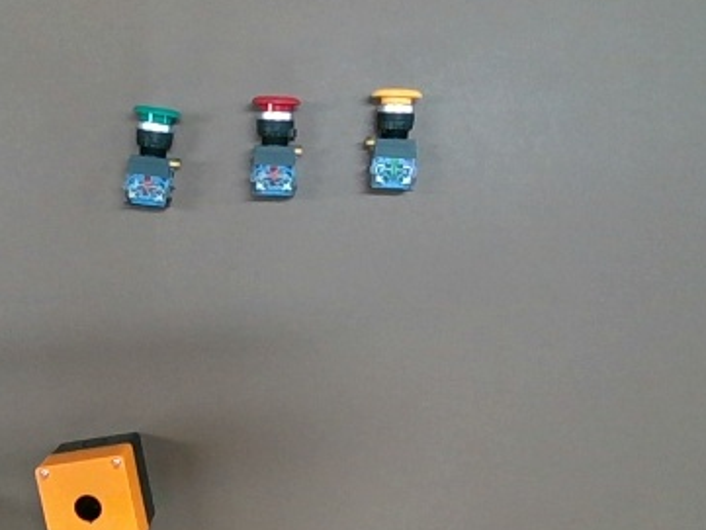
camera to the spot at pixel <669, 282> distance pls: It's roughly 64.9 centimetres from the lens.
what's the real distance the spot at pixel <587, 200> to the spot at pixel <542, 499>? Roughly 25.6 centimetres.
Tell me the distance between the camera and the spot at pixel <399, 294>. 63.5 centimetres or so.
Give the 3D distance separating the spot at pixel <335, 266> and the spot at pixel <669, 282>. ~27.7 centimetres
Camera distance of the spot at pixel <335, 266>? Somewhere near 62.9 centimetres.
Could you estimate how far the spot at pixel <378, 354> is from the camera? Somewhere near 63.8 centimetres.
